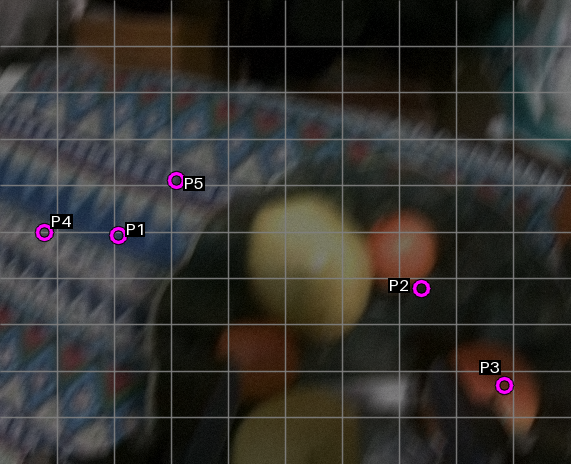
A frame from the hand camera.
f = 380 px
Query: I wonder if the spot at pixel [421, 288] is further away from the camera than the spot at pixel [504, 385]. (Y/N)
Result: Y
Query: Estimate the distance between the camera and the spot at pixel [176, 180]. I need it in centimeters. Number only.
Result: 26
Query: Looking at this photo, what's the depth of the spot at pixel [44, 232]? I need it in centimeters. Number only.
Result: 24
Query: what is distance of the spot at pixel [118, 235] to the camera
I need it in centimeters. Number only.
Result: 25
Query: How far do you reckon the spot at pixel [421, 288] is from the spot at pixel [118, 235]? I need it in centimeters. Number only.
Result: 21
